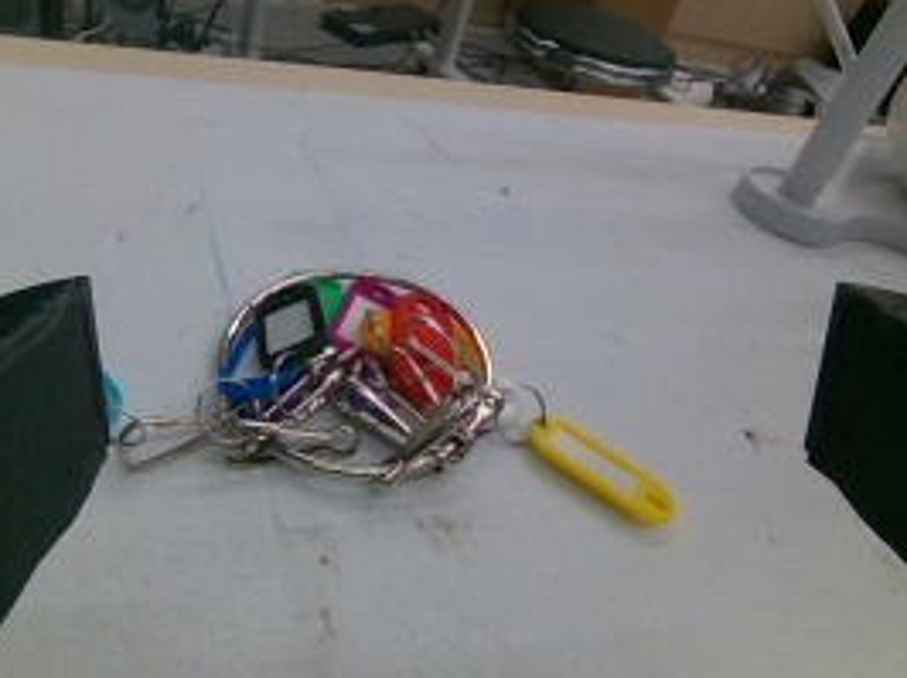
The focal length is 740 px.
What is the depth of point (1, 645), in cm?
15.0
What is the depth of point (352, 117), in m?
0.385
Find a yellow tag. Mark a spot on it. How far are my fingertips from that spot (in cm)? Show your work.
Where the fingertips would meet: pixel (445, 318), depth ~ 11.4 cm
Yellow tag: pixel (639, 499), depth ~ 21.7 cm
Forward = object depth - fingertip depth = 21.7 - 11.4 = 10.3 cm
Right of the fingertips ~ 6.6 cm
Down from the fingertips ~ 6.0 cm
Straight-line distance = sqrt(forward**2 + right**2 + down**2) = sqrt(10.3**2 + 6.6**2 + 6.0**2) = 13.6 cm
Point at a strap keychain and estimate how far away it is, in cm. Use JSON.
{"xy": [369, 359], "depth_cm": 22.3}
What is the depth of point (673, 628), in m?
0.189
